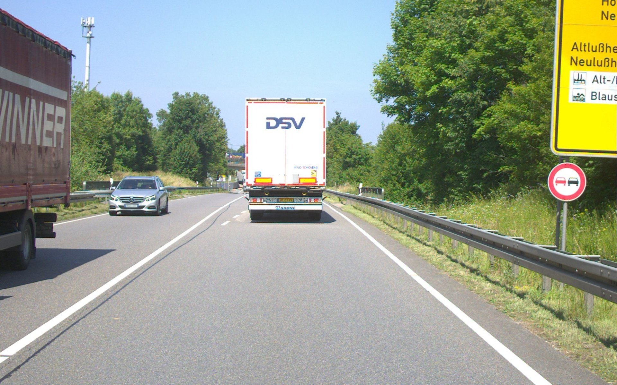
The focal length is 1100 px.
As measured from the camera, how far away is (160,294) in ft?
45.3

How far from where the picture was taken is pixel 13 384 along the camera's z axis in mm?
7824

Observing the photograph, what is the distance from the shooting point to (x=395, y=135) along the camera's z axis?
7714 cm

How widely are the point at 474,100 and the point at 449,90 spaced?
6.77ft

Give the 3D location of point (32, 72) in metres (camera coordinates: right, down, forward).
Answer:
(-3.93, -1.67, 15.84)

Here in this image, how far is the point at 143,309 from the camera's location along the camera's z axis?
1230 cm

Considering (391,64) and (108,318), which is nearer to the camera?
(108,318)

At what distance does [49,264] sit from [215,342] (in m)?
8.87

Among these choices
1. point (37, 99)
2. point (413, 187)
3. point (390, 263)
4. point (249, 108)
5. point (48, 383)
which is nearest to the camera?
point (48, 383)

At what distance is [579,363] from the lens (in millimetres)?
9132

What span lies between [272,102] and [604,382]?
26.5 metres

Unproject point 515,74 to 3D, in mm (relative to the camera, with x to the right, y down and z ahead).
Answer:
(7576, -4092, 39843)

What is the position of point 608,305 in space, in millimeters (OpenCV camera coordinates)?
(3135, 1212, 11443)

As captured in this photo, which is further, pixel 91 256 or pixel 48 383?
pixel 91 256

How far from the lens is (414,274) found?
17322 millimetres

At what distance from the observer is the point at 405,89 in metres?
52.7

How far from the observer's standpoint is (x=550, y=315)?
11.9 m

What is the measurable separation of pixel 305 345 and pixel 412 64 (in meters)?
42.7

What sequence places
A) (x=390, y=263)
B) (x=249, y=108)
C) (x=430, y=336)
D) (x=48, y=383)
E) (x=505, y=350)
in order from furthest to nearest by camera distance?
(x=249, y=108), (x=390, y=263), (x=430, y=336), (x=505, y=350), (x=48, y=383)

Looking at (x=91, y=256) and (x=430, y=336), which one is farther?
(x=91, y=256)

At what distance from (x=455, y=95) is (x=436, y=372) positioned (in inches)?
1686

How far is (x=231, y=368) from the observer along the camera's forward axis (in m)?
8.59

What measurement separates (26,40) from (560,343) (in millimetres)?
8765
